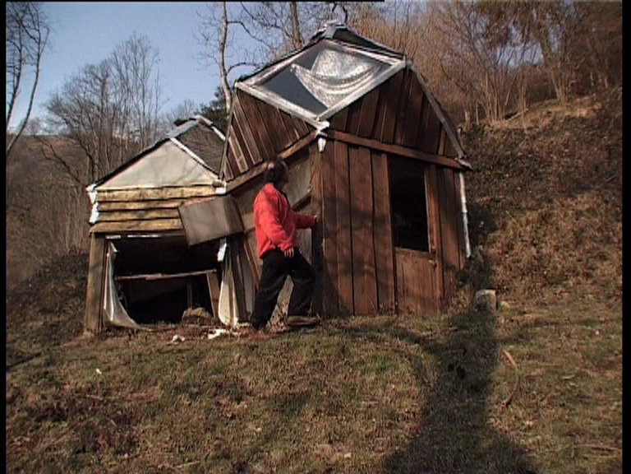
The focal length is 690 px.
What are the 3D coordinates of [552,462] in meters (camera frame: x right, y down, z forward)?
(1.62, 1.54, 4.75)

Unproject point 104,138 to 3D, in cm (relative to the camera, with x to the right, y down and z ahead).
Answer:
(-968, -451, 3186)

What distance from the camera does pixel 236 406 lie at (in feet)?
21.5

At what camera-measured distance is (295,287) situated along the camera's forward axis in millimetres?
8867

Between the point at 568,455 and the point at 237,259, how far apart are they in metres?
8.75

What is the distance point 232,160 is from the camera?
12812 mm

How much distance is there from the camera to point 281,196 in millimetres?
8773

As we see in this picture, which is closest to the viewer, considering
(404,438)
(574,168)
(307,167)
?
(404,438)

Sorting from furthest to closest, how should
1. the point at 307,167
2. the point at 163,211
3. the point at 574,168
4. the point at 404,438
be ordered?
the point at 574,168
the point at 163,211
the point at 307,167
the point at 404,438

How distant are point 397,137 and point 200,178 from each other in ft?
14.5

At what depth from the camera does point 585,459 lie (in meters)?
4.75

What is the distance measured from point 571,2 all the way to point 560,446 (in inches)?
729

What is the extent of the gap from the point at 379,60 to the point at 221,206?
403 centimetres

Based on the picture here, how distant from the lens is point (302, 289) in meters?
8.81

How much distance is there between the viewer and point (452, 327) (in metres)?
8.56

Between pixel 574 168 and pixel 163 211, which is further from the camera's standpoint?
pixel 574 168

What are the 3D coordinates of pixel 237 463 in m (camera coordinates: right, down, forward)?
(-0.60, 1.76, 5.38)

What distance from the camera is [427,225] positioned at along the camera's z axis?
11.3 meters

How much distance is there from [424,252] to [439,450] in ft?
19.9

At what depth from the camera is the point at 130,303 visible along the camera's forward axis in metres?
15.0

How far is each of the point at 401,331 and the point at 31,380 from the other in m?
4.56

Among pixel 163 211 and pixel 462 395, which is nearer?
pixel 462 395

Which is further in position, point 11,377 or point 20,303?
point 20,303
